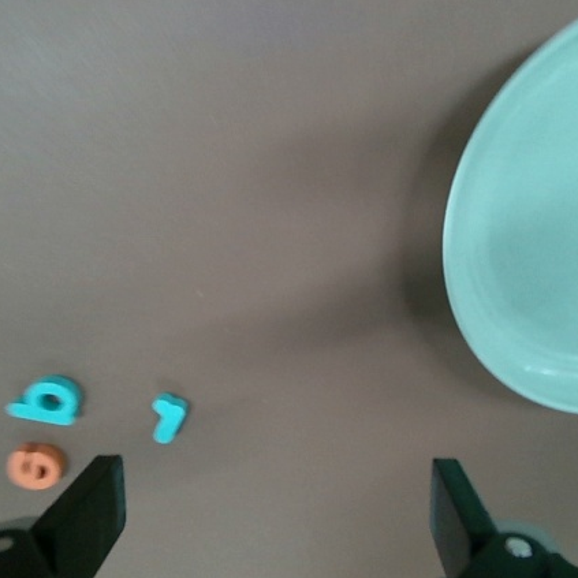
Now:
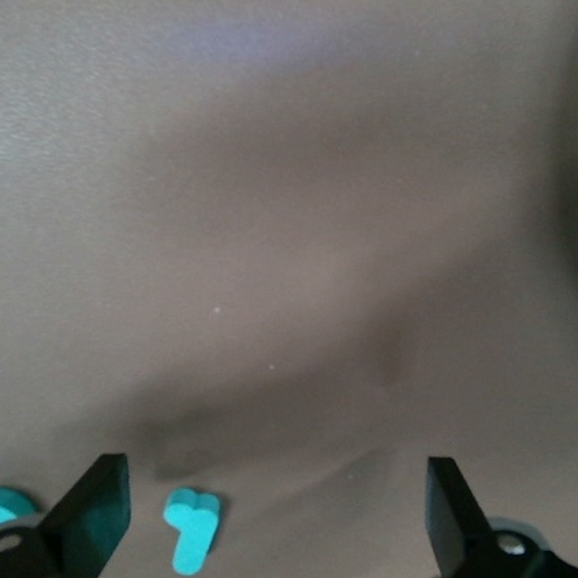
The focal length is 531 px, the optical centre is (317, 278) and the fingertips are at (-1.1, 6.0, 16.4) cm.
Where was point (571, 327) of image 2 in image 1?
[404, 332]
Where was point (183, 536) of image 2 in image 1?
[162, 419]
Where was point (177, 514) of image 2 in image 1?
[160, 406]
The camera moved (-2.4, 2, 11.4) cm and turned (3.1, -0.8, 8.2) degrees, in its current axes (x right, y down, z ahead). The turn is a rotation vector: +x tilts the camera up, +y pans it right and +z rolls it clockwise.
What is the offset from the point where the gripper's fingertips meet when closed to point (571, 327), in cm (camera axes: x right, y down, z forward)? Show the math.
Match in image 1: (404, 332)
Lens distortion: small
Without the rotation = (404, 332) rotated by (-3.1, 0.8, -8.2) degrees = (421, 348)
Disparity in x = 421 - 571 = -150 px
Pixels from centre = 421 - 317 = 104 px
Depth = (focal length * move right - pixels from centre * move ahead) / disparity = (531 * (-2.4) - 104 * 11.4) / (-150) = (-1274.4 - 1185.6) / (-150) = -2460 / (-150) = 16.4 cm
Right of the camera = (x - centre x) * depth / focal length = (571 - 317) * 16.4 / 531 = 7.8 cm
Down from the camera = (y - centre y) * depth / focal length = (327 - 278) * 16.4 / 531 = 1.5 cm
From the fingertips = (right, down, depth) - fingertips = (7.8, 1.5, 16.4) - (-1.1, 6.0, 16.4) = (8.9, -4.5, 0.0) cm
Between the fingers? no
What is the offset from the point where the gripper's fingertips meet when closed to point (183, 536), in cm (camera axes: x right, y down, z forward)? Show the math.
Match in image 1: (162, 419)
Lens distortion: small
Without the rotation = (162, 419) rotated by (-3.1, 0.8, -8.2) degrees = (191, 470)
Disparity in y = 470 - 536 = -66 px
Pixels from centre = 470 - 278 = 192 px
Depth = (focal length * move down - pixels from centre * move ahead) / disparity = (531 * 2 - 192 * 11.4) / (-66) = (1062 - 2188.8) / (-66) = -1126.8 / (-66) = 17.1 cm
Right of the camera = (x - centre x) * depth / focal length = (183 - 317) * 17.1 / 531 = -4.3 cm
Down from the camera = (y - centre y) * depth / focal length = (536 - 278) * 17.1 / 531 = 8.3 cm
From the fingertips = (right, down, depth) - fingertips = (-4.3, 8.3, 17.1) - (-1.1, 6.0, 16.4) = (-3.2, 2.3, 0.7) cm
Between the fingers? no
